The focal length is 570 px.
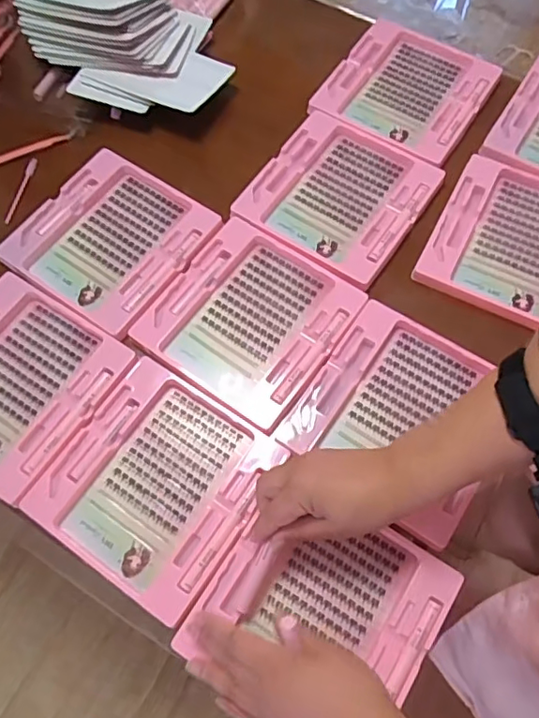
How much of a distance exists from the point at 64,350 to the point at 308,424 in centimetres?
28.1

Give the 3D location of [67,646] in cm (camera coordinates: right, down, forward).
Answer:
(-45.0, 64.1, 127.3)

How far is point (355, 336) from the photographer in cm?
61.3

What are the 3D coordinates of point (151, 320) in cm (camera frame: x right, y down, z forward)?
(-13.0, -4.3, 62.9)

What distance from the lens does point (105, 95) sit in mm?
740

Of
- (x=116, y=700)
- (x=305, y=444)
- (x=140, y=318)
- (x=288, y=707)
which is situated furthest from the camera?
(x=116, y=700)

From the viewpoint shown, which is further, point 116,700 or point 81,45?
point 116,700

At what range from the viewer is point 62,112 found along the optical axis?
0.787 meters

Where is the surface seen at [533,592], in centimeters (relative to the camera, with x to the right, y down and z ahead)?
(20.1, 17.8, 43.3)

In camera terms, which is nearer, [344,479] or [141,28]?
[344,479]

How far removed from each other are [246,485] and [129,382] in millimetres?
165

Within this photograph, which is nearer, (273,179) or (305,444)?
(305,444)

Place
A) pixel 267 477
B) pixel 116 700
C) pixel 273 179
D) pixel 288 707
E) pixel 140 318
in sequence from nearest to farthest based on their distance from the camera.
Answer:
1. pixel 288 707
2. pixel 267 477
3. pixel 140 318
4. pixel 273 179
5. pixel 116 700

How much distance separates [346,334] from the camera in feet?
2.013

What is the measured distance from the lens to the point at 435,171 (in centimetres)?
69.8

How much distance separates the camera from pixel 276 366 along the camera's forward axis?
1.993 ft

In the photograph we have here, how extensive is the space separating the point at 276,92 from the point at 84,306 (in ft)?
1.339

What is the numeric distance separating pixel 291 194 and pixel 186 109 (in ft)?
0.568

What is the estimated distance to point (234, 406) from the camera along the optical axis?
0.588m

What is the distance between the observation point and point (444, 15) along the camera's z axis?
6.522 feet

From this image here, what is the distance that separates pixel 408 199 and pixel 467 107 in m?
0.171

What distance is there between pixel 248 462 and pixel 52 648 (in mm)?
996

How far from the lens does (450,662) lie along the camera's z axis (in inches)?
23.33
